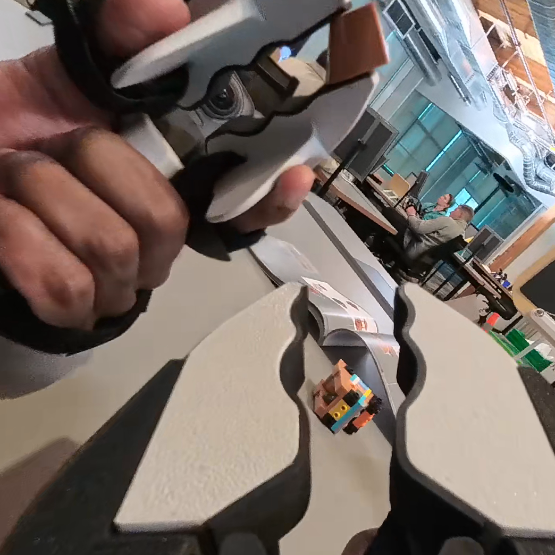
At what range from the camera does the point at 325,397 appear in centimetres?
32.2

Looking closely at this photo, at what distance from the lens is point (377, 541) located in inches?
8.54

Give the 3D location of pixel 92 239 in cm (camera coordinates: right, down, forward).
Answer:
(-5.6, -1.1, 15.3)

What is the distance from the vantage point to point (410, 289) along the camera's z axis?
0.118 meters

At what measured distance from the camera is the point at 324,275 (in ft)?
1.945

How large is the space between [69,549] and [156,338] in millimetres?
222

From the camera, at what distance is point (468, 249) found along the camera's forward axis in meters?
4.042

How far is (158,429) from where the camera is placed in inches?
3.16

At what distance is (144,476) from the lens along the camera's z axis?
0.234 ft

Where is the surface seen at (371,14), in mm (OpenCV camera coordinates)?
(29, -74, 126)

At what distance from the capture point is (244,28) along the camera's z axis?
0.144 meters

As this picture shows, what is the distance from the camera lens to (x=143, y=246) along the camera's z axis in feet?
0.549

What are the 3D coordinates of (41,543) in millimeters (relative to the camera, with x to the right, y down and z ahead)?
(-32, 38, 64)
